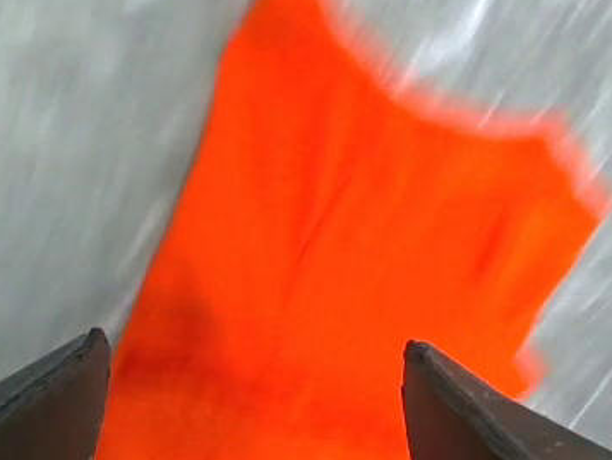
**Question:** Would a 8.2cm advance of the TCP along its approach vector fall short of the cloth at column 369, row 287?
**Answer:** Yes

